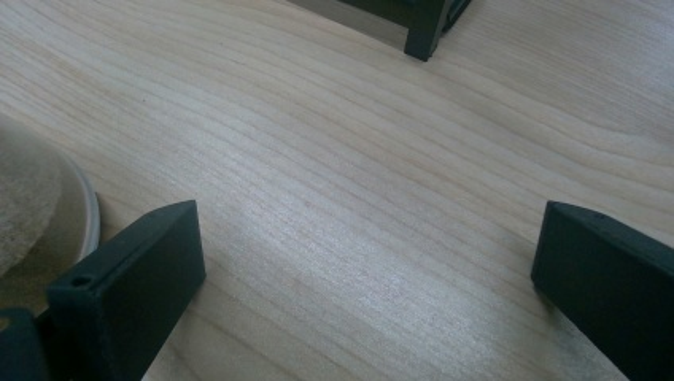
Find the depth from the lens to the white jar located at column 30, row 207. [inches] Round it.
That's 3 inches.
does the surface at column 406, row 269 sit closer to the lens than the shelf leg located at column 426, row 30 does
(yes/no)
Yes.
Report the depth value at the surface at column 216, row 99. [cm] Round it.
13 centimetres from the camera.
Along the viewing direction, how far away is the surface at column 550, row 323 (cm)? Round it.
9 centimetres or so.
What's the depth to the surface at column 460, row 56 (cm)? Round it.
Roughly 14 centimetres from the viewpoint.
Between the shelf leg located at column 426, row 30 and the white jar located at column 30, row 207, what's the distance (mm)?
The distance is about 128 millimetres.
